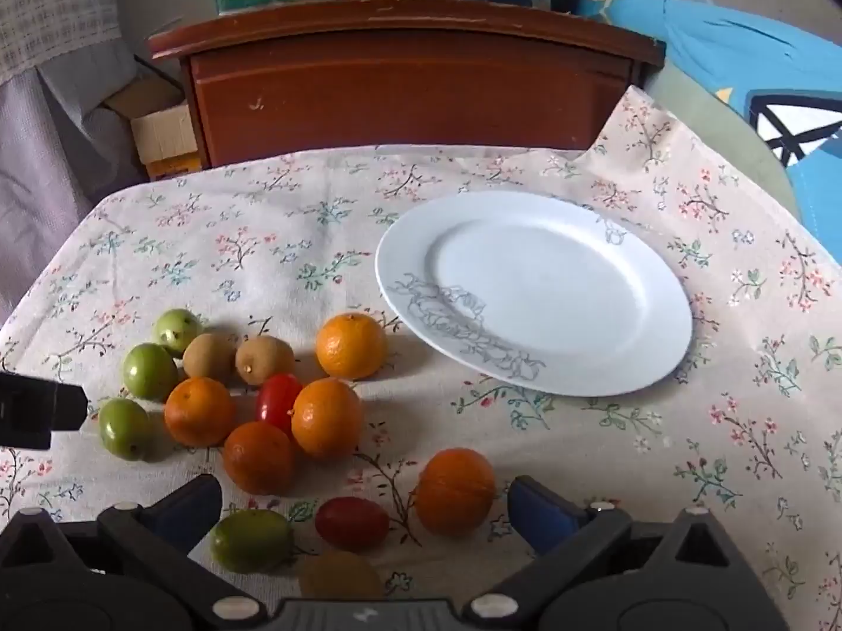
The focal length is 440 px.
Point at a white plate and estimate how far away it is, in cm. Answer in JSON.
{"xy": [542, 294], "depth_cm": 23.7}
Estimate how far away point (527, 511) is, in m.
0.113
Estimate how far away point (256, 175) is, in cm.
33.5
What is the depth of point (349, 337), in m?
0.195
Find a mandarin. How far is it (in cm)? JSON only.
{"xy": [453, 494], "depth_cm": 14.3}
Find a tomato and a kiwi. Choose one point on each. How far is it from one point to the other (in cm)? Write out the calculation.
Tomato: pixel (352, 524), depth ≈ 14.9 cm
Kiwi: pixel (263, 356), depth ≈ 19.4 cm
Gap in the image plane ≈ 7.3 cm
Depth gap = 19.4 − 14.9 = 4.5 cm
Total distance = √(gap in the image plane² + depth gap²) = √(7.3² + 4.5²) = 8.6 cm
